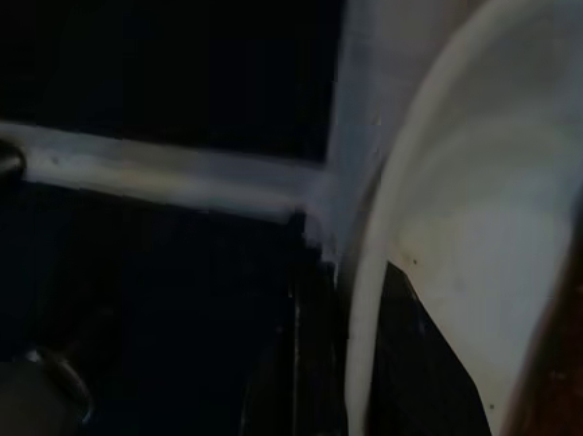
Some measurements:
Find the distance between the spot at pixel (416, 358) and the camera. In centimeters, please. Reply in plain English. It's about 7.0 cm away.
Give the range difference of the spot at pixel (0, 135) relative to the spot at pixel (574, 314). In centimeters, please. Reply in plain English. Looks like 52.5 cm.
camera to the spot at pixel (19, 141) distance pls
In centimeters, please. Reply in plain English. 65.0 cm or so.
Can you see whether the spot at pixel (327, 386) or the spot at pixel (488, 207) is farther from the camera? Reply in plain English. That would be the spot at pixel (488, 207).
quick q: the spot at pixel (548, 349) under 20 cm from the cam? (Y/N) Y.
The spot at pixel (488, 207) and the spot at pixel (327, 386): distance? In centimeters, please. Reply in plain English. About 7.0 cm apart.
